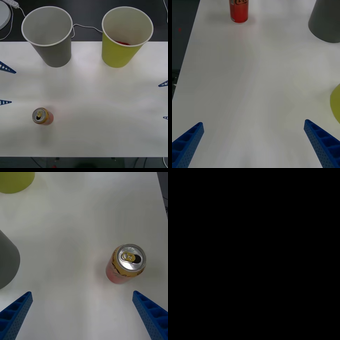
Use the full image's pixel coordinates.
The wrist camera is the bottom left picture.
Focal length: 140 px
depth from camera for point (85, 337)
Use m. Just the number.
0.317
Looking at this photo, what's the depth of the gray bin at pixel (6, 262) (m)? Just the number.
0.319
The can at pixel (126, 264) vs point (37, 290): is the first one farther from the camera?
no
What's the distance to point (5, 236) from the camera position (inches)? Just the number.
13.1
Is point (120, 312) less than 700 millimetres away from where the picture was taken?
yes
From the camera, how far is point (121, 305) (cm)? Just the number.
33.8
